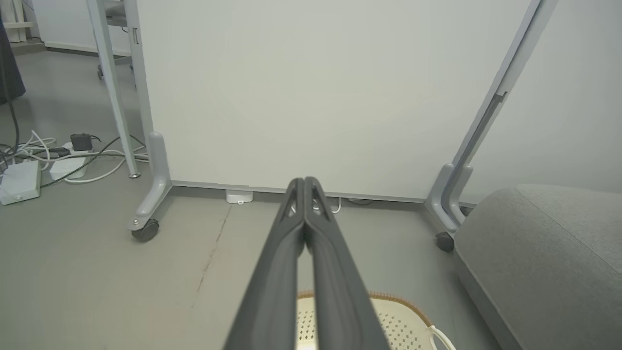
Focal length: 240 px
Q: Find the distance between point column 301, row 77 and the camera.
A: 64.4 cm
Q: distance from camera to point column 561, row 117?
A: 76.8 cm
Q: What distance is point column 413, row 264 from the camera at?
A: 73.5 cm
Q: Please tell me the depth of point column 248, row 237 as seen from the camera.
A: 72.1 cm
Q: Could you estimate how far point column 310, row 148 is from the camera?
A: 75.8 cm
Q: Can you tell how far point column 161, row 299 is from the camera?
A: 53.0 cm
Q: Depth reading at point column 508, row 51?
A: 65.1 cm
